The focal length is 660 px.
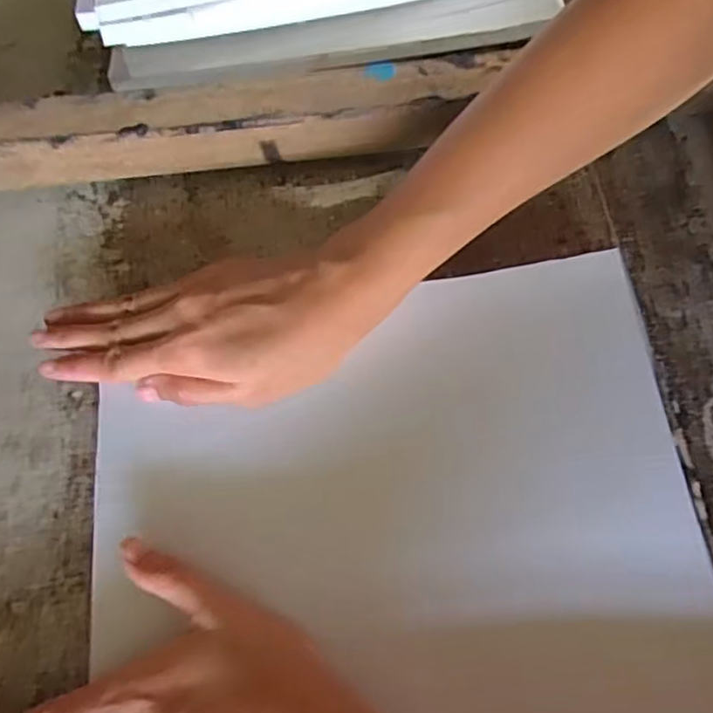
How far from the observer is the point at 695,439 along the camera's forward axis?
1.020 feet

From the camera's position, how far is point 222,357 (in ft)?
0.985

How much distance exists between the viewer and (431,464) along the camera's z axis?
30.5 cm

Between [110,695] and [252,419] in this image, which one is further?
[252,419]

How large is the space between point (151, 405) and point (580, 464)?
0.669 feet

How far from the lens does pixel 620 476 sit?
0.970 ft

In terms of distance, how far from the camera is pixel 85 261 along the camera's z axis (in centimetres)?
37.5

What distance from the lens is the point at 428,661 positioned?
0.280 metres

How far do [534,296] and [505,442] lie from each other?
0.249 ft

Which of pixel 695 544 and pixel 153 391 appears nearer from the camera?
pixel 695 544

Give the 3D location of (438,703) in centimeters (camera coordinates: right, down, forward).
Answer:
(3.4, 14.1, 27.3)

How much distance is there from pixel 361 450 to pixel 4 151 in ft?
0.799

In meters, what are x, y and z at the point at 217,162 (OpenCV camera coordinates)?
(-0.077, -0.109, 0.368)

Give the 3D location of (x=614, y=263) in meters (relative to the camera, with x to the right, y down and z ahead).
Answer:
(0.131, -0.047, 0.324)

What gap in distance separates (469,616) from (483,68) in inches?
10.51

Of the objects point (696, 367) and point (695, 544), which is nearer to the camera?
point (695, 544)

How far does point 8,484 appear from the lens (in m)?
0.334

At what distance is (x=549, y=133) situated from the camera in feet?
0.886

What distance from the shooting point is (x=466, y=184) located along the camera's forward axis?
27.9 cm

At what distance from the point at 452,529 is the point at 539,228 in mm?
169

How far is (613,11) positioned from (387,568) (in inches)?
9.85
